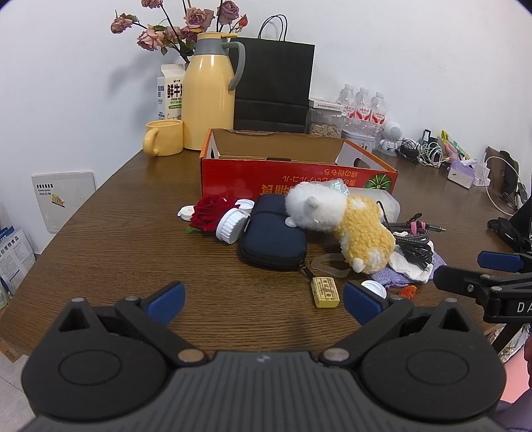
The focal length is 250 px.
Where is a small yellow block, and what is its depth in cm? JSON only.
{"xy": [325, 292], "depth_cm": 22.2}
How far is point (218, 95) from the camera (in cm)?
53.8
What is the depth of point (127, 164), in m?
0.498
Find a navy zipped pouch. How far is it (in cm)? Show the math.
Position in the image: (273, 236)
Opposite edges: (246, 226), (306, 236)
Size in the image = sqrt((306 - 246)**2 + (236 - 226)**2) = 61 px
Real size ~ 6.7 cm
Distance from the camera = focal length * real size / size in the image = 250 * 6.7 / 61 = 27.5 cm
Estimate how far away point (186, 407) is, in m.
0.039
